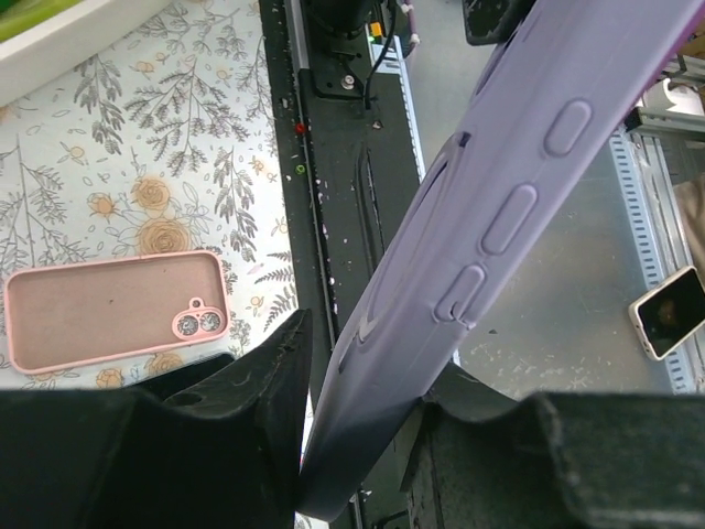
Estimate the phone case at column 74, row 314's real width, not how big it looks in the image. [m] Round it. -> 0.08 m
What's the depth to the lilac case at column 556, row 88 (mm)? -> 54 mm
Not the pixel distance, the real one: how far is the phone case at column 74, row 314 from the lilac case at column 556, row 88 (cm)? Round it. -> 36 cm
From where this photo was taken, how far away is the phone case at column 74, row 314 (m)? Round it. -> 0.32 m
